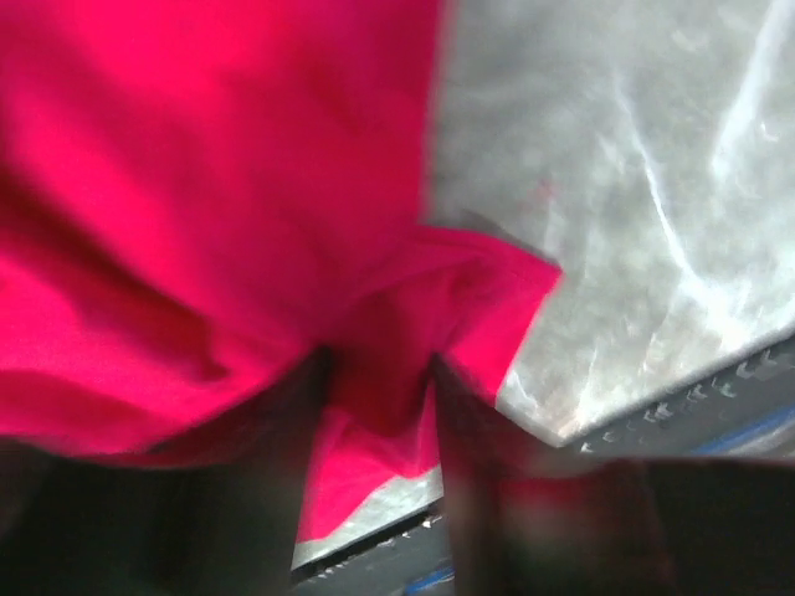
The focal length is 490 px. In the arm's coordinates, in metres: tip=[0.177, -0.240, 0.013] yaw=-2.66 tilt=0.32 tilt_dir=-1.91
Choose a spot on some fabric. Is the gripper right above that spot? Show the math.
Fabric: pixel (214, 160)
Where the gripper would land: (376, 358)
Offset right in the picture ≈ -0.035 m
Offset up in the picture ≈ 0.065 m
Picture right, in the arm's axes = (cos(yaw), sin(yaw)) = (cos(-2.66), sin(-2.66)) = (-0.886, -0.463)
Picture up, in the arm's axes = (-sin(yaw), cos(yaw)) = (0.463, -0.886)
Move = offset right × picture right + offset up × picture up = -0.035 × (-0.886, -0.463) + 0.065 × (0.463, -0.886) = (0.061, -0.041) m
New position = tip + move = (0.177, -0.240) + (0.061, -0.041) = (0.238, -0.281) m
Length of the move = √(0.061² + (-0.041)²) = 0.073 m
Lined up (within 0.02 m)? 0.073 ≥ 0.02, so no
